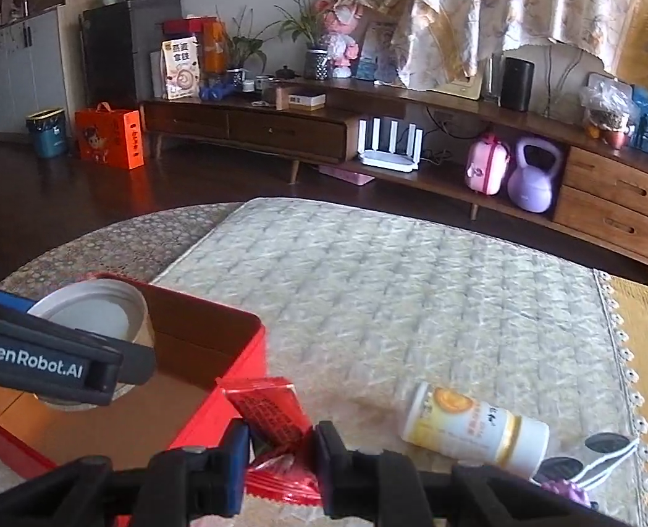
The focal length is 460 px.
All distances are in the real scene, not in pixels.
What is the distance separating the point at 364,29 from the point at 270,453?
203.9 cm

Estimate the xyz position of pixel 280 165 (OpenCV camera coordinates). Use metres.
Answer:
(-0.203, -0.474, 2.192)

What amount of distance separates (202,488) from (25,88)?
348.9 cm

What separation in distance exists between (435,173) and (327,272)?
4.646 feet

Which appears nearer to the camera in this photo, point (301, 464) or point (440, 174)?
point (301, 464)

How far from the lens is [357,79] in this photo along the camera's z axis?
1.886 m

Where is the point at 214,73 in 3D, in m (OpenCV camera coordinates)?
(-0.538, -0.995, 2.191)

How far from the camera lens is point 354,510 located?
88mm

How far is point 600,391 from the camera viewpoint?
37.4 centimetres

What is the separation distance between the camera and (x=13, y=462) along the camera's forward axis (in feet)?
0.806

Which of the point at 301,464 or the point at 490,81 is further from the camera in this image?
the point at 490,81

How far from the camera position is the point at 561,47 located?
1.509 meters

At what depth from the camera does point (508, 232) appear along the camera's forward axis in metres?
1.680

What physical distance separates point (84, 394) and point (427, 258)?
48.4 centimetres

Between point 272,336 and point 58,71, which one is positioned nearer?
point 272,336

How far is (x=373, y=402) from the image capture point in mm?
355

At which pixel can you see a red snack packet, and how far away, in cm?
[269, 408], 13.5 cm

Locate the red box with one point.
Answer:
[213, 419]

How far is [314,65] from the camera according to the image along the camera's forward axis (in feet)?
5.985
